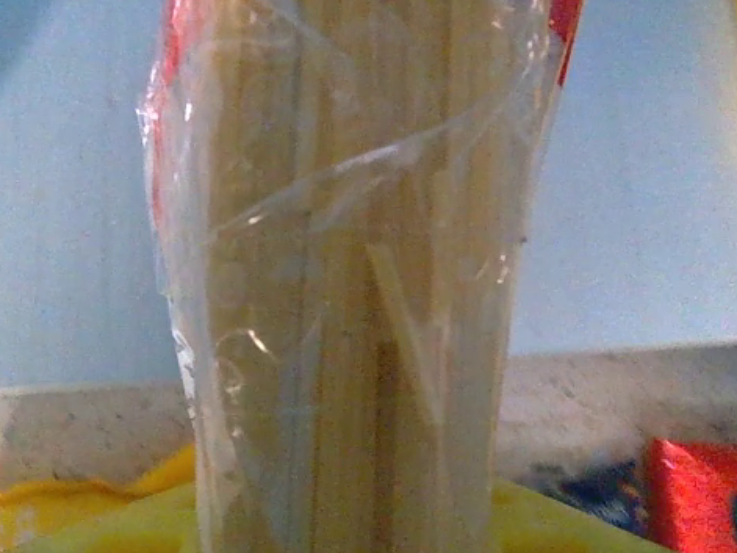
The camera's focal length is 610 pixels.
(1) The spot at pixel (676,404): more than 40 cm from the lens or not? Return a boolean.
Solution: False
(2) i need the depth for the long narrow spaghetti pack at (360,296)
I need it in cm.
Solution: 5.1 cm
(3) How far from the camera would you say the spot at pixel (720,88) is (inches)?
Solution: 9.3 in
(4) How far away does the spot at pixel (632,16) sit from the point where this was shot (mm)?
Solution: 229 mm
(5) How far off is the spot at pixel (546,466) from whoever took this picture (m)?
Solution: 0.255 m
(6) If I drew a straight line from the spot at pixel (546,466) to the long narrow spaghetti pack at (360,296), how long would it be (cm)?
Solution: 23.0 cm
